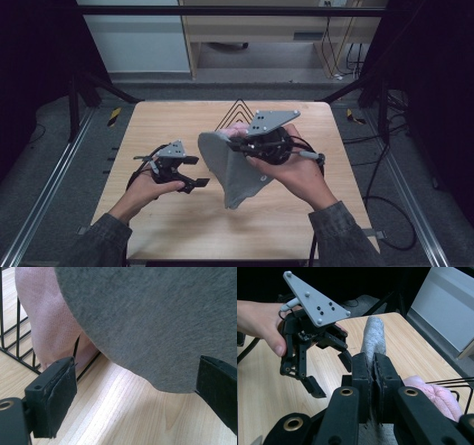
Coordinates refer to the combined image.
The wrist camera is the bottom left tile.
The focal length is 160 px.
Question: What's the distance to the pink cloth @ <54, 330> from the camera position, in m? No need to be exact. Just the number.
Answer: 0.16

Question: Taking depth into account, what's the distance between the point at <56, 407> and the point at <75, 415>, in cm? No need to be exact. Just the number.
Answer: 15

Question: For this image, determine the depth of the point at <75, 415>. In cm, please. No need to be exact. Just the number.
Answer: 21

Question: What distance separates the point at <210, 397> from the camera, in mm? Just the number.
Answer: 87

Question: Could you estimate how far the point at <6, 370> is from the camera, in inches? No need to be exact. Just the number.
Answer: 9

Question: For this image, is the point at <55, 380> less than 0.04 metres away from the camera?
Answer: no

